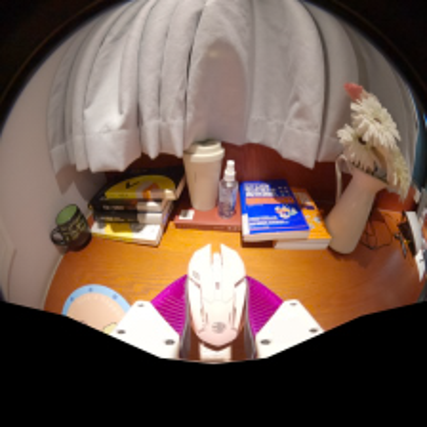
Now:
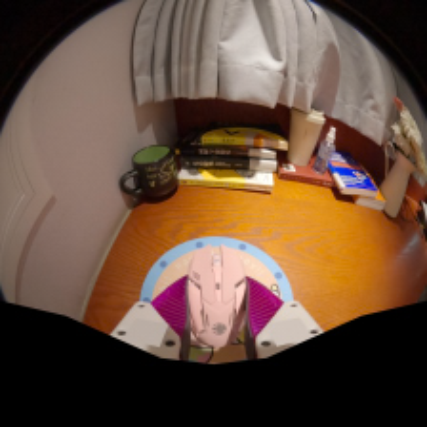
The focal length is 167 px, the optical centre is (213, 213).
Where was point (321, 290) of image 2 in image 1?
hidden
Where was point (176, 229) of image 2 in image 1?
[81, 275]
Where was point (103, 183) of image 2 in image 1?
[40, 238]
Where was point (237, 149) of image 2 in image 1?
[128, 204]
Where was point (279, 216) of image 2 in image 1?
[155, 271]
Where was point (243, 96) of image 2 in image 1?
[97, 166]
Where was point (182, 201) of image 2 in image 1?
[90, 251]
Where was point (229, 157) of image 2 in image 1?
[124, 212]
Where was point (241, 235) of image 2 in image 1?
[117, 287]
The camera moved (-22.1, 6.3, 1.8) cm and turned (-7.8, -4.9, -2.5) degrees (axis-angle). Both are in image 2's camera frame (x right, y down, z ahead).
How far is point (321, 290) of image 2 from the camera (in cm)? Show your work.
Same point in image 1: hidden, so can't triangulate
Estimated depth ≈ 20.0 cm
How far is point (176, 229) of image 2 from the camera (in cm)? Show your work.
Same point in image 1: (81, 275)
Lens distortion: too large to triangulate
Estimated depth ≈ 29.5 cm
